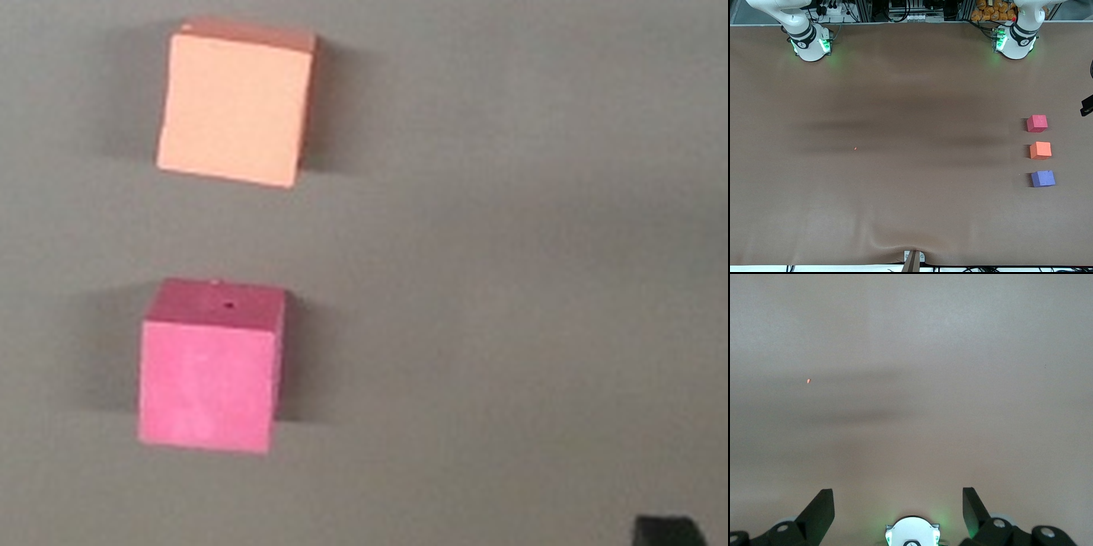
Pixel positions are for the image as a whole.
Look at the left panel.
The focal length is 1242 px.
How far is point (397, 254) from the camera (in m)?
0.605
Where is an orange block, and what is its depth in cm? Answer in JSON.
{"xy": [241, 100], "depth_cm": 53.0}
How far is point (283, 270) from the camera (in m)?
0.608
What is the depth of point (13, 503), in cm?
63.3
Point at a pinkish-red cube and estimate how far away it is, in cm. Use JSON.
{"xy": [215, 365], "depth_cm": 55.6}
